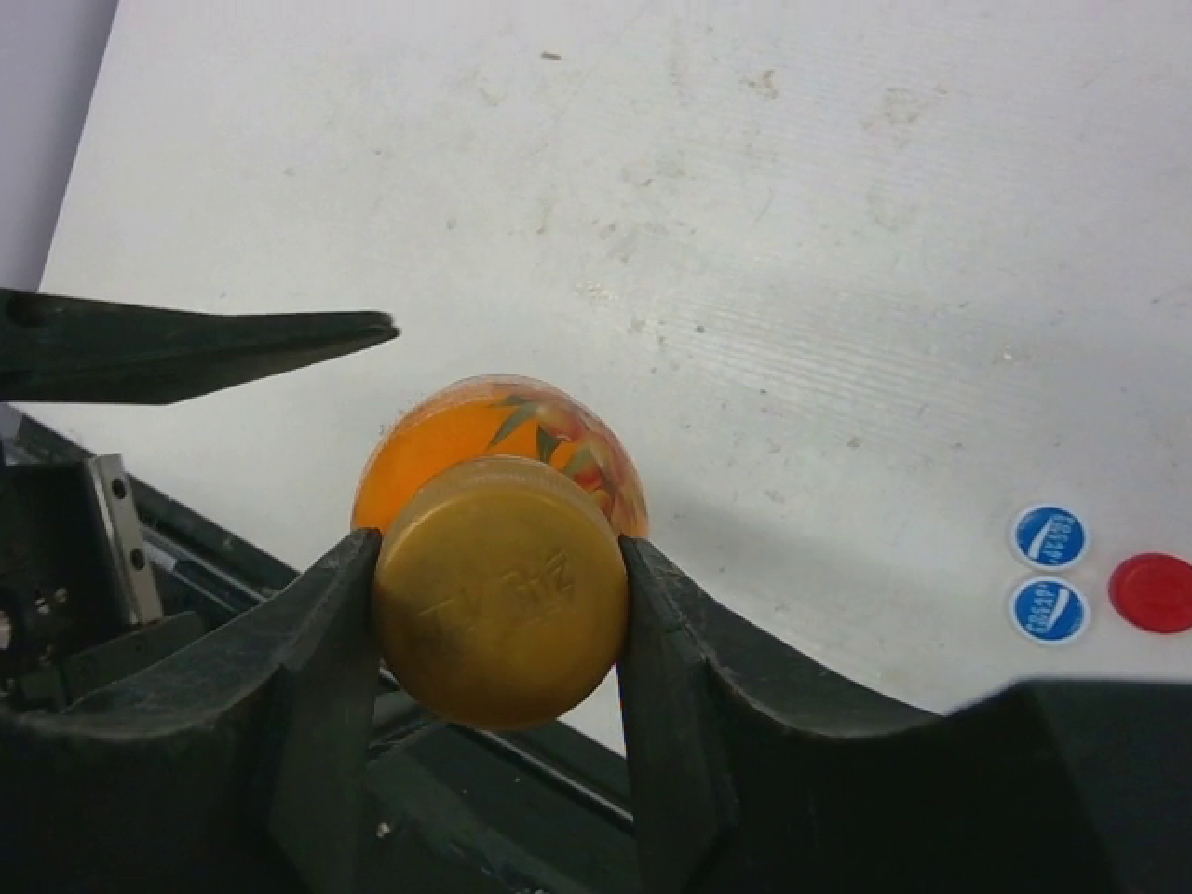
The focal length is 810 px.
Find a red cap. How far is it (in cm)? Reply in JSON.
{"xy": [1159, 585], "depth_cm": 32.5}
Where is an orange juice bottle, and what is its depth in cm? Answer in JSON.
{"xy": [500, 498], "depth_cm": 11.9}
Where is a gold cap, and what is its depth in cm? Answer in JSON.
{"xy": [500, 595], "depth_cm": 12.0}
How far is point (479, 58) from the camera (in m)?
0.48
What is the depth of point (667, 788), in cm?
9.2
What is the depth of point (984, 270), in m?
0.36
